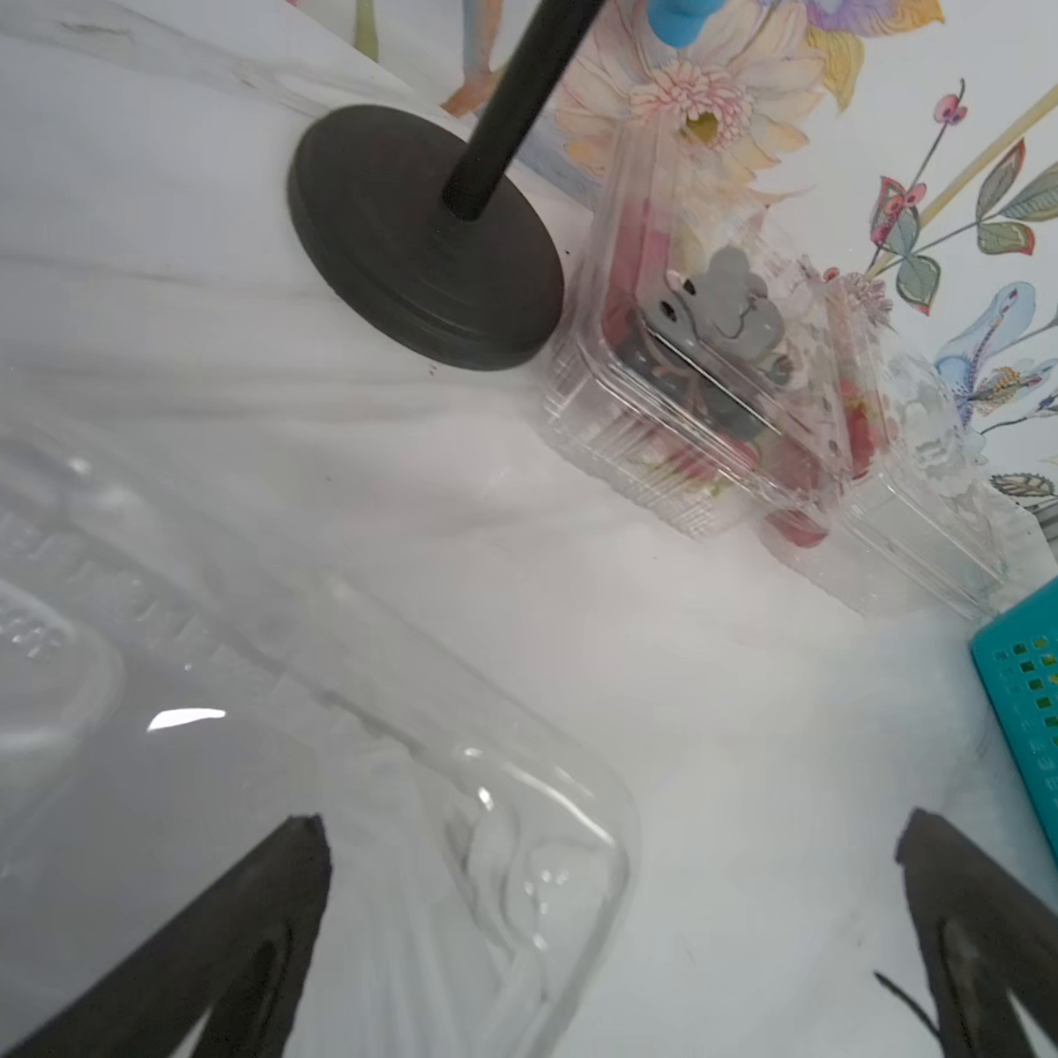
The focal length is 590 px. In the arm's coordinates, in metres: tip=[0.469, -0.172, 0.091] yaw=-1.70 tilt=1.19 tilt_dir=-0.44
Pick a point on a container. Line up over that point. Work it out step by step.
Container: at (81, 685)
Where the gripper would land: (421, 889)
Error right in the image ≈ -0.080 m
Error up in the image ≈ 0.030 m
Image right, in the arm's axes = (cos(yaw), sin(yaw)) = (cos(-1.70), sin(-1.70)) = (-0.129, -0.992)
Image up, in the arm's axes = (-sin(yaw), cos(yaw)) = (0.992, -0.129)
Move = error right · image right + error up · image up = -0.080 · (-0.129, -0.992) + 0.030 · (0.992, -0.129) = (0.040, 0.075) m
Goal = tip + move = (0.469, -0.172) + (0.040, 0.075) = (0.509, -0.097) m
Distance to move = √(0.040² + 0.075²) = 0.085 m
Already lined up (within 0.02 m)? 0.085 ≥ 0.02, so no
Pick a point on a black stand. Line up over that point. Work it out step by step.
Black stand: at (428, 240)
Where the gripper would land: (421, 889)
Error right in the image ≈ -0.045 m
Error up in the image ≈ 0.189 m
Image right, in the arm's axes = (cos(yaw), sin(yaw)) = (cos(-1.70), sin(-1.70)) = (-0.129, -0.992)
Image up, in the arm's axes = (-sin(yaw), cos(yaw)) = (0.992, -0.129)
Move = error right · image right + error up · image up = -0.045 · (-0.129, -0.992) + 0.189 · (0.992, -0.129) = (0.193, 0.020) m
Goal = tip + move = (0.469, -0.172) + (0.193, 0.020) = (0.662, -0.152) m
Distance to move = √(0.193² + 0.020²) = 0.194 m
Already lined up (within 0.02 m)? 0.194 ≥ 0.02, so no
